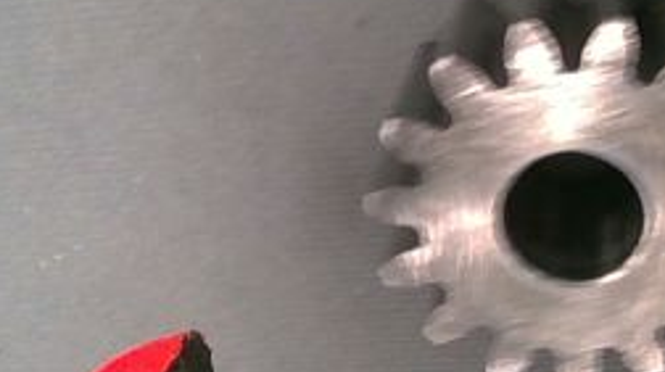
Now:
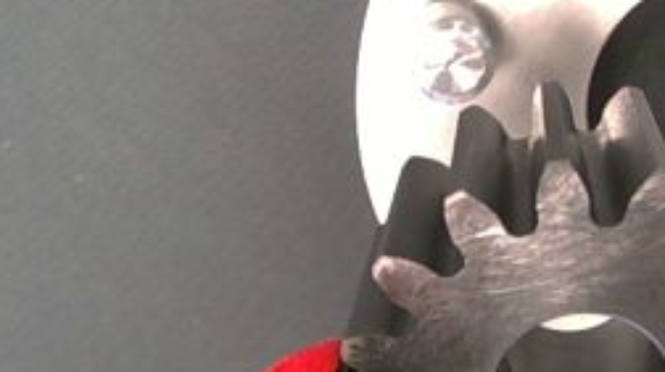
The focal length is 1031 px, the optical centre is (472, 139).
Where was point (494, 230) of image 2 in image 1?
moved
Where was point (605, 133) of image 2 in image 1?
on the gripper
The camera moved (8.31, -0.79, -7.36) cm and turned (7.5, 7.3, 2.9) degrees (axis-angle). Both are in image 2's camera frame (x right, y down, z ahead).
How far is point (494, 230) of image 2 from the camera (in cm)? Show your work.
Same point in image 1: it moved, so can't triangulate
Depth by eye ~ 8.1 cm
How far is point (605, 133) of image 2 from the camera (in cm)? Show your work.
Same point in image 1: it moves with the camera, so can't triangulate
Depth by eye ~ 9.9 cm
